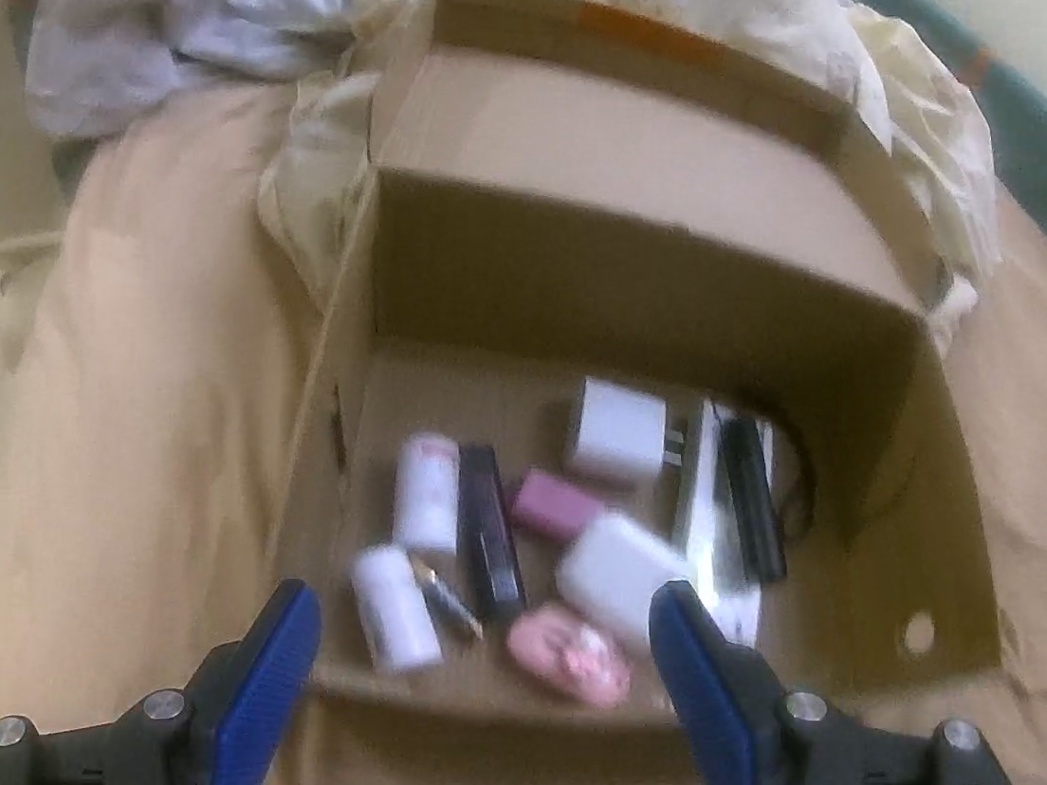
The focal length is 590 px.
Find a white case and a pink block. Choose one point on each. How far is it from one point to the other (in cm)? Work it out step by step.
White case: at (620, 571), depth ≈ 22.9 cm
Pink block: at (554, 504), depth ≈ 25.6 cm
Offset across the image ≈ 3.5 cm
Depth offset = 25.6 - 22.9 = 2.7 cm
Total distance = √(offset across the image² + depth offset²) = √(3.5² + 2.7²) = 4.4 cm
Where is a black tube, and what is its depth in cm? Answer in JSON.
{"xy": [489, 533], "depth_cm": 24.8}
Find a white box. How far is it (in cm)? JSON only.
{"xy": [707, 522], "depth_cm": 25.6}
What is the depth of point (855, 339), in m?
0.261
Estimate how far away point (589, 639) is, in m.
0.222
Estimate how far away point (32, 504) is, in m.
0.221
